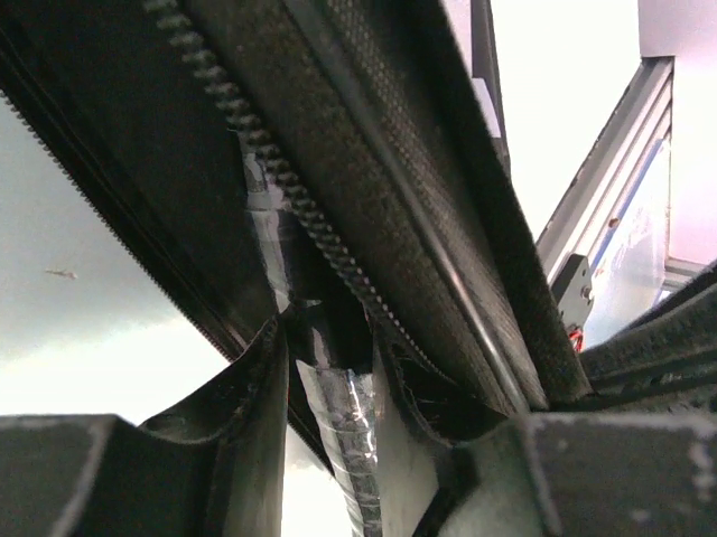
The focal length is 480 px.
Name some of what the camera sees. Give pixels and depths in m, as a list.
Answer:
- open zipper [308,214]: 0.073 m
- wrapped handle [347,415]: 0.141 m

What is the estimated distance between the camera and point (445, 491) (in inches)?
2.12

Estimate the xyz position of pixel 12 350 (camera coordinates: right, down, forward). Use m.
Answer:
(-0.085, 0.020, 0.114)

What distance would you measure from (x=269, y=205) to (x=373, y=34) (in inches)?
2.17

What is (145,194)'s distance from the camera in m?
0.13

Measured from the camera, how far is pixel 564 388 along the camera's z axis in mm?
90

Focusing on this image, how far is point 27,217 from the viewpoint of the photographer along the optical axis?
10.9 cm

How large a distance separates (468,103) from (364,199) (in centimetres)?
2.0

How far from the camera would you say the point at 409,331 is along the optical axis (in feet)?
0.29

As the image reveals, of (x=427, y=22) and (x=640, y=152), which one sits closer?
(x=427, y=22)

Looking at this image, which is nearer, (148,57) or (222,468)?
(222,468)

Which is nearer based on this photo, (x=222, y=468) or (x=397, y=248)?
(x=222, y=468)

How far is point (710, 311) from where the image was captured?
0.257ft

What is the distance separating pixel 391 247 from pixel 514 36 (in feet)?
0.72

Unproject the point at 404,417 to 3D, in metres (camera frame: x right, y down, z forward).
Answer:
(0.007, 0.024, 0.076)

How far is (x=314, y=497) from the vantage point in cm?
21.6

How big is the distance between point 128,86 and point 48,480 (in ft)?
0.36

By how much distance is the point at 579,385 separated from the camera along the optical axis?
89 mm
